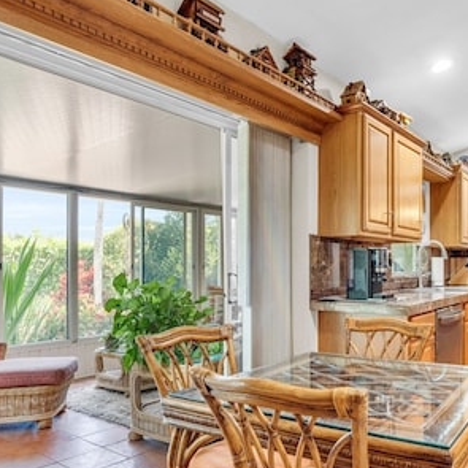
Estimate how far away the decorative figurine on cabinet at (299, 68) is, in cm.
282.8
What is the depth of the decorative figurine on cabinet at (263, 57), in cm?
254.1
